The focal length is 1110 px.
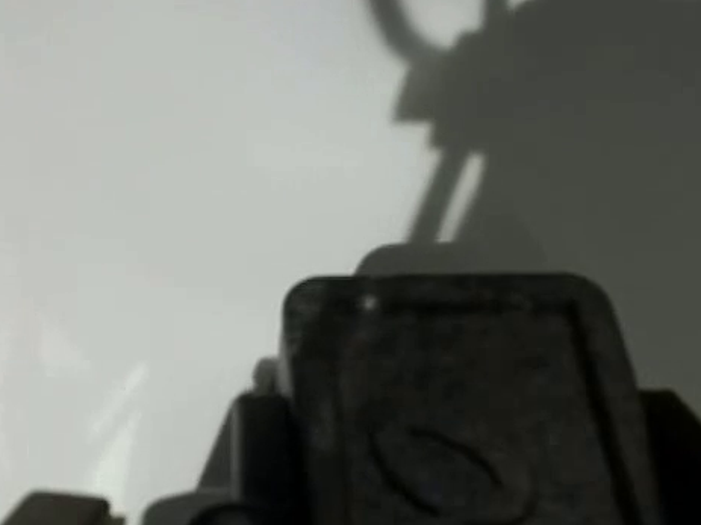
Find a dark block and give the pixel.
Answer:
[498, 500]

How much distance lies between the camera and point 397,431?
146mm

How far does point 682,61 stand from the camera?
281mm

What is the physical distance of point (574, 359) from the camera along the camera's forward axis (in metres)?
0.16

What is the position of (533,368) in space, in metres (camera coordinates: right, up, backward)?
(0.025, -0.015, -0.156)

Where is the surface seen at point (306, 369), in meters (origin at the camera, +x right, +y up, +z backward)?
(-0.006, -0.015, -0.151)

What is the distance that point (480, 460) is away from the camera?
14.5 centimetres

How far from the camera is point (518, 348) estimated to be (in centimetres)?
15.7

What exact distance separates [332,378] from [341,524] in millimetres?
22

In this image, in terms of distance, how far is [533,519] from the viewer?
0.14 metres

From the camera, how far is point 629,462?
144 mm

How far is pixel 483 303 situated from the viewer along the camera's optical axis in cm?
16.2
